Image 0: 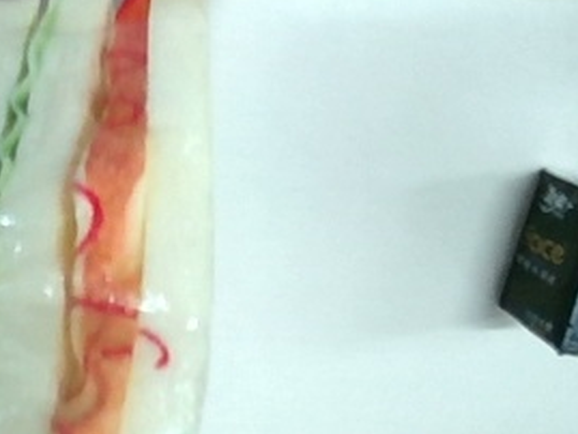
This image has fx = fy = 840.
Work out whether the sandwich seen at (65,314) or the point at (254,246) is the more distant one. The point at (254,246).
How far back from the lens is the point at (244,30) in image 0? 14.4 inches.
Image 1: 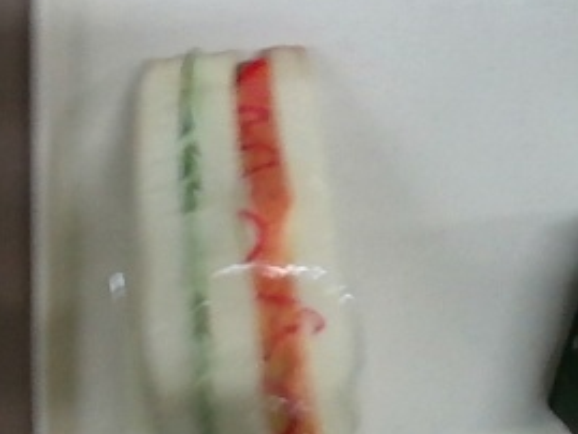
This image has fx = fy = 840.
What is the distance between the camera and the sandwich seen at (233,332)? 8.1 inches.
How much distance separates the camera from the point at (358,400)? 11.6 inches.
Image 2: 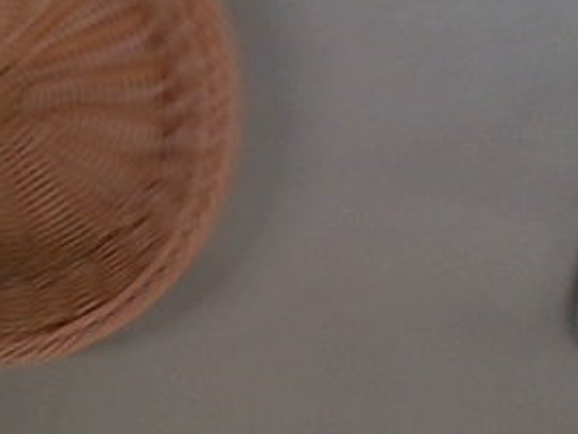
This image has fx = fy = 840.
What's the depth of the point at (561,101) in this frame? 19.5 inches.
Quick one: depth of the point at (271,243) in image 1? 8.5 inches.
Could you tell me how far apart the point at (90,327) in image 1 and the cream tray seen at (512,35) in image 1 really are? 6.4 inches.
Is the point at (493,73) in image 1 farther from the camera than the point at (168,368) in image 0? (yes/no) Yes.
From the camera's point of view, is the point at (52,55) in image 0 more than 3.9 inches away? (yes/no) Yes.
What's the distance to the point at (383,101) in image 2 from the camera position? 19.2 inches.
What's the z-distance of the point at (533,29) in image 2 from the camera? 19.0 inches.
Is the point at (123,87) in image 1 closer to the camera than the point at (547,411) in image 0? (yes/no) Yes.
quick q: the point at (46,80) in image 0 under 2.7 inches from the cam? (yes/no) No.
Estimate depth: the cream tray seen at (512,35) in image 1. 10.5 inches.
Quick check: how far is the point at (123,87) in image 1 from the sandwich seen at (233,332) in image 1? 3.6 inches.
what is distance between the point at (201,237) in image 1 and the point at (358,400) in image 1 4.2 inches.
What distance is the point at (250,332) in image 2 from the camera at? 20.5 inches.
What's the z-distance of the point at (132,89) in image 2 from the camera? 18.2 inches.
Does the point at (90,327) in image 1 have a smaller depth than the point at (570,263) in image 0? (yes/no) Yes.
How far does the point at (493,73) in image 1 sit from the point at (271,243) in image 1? 4.0 inches.
